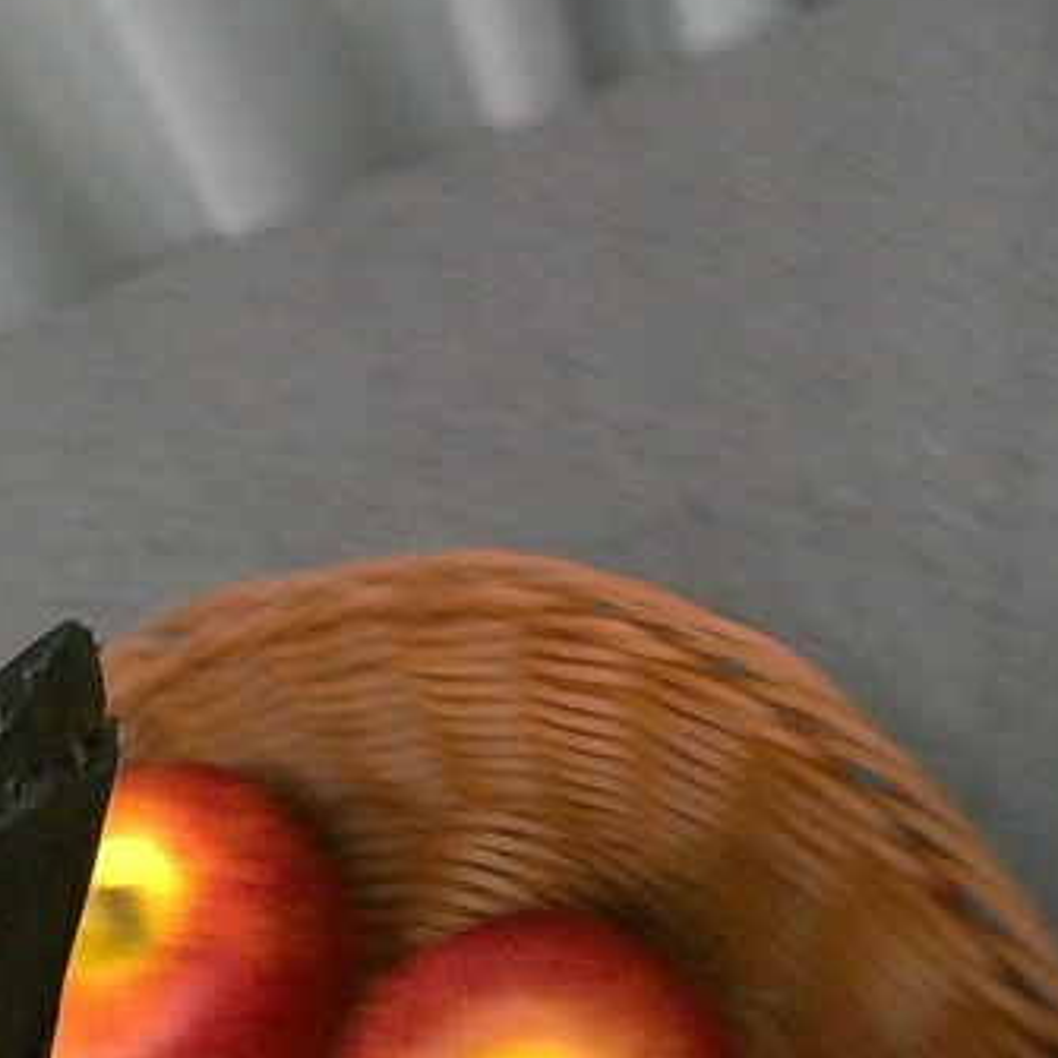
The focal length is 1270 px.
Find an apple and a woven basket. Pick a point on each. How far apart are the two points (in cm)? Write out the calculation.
Apple: pixel (532, 1009), depth ≈ 20.0 cm
Woven basket: pixel (510, 731), depth ≈ 27.3 cm
Difference in the image plane ≈ 2.4 cm
Depth difference = 27.3 - 20.0 = 7.3 cm
Total distance = √(difference in the image plane² + depth difference²) = √(2.4² + 7.3²) = 7.7 cm
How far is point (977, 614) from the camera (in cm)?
30.8
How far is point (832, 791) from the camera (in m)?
0.22
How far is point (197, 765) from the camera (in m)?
0.25
